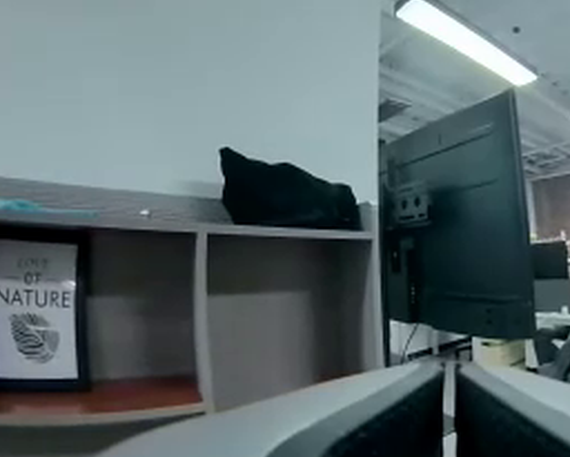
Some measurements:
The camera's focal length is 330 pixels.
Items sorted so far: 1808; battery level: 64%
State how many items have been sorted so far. So far, 1808 items have been sorted.
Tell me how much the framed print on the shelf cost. I can't tell what the framed print cost from the photo.
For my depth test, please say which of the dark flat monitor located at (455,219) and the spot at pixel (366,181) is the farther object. dark flat monitor located at (455,219)
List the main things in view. Shelf unit, framed print, crumpled black item, large dark screen, ceiling light, wall
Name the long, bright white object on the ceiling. A ceiling light
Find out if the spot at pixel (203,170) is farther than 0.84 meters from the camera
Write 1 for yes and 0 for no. 0
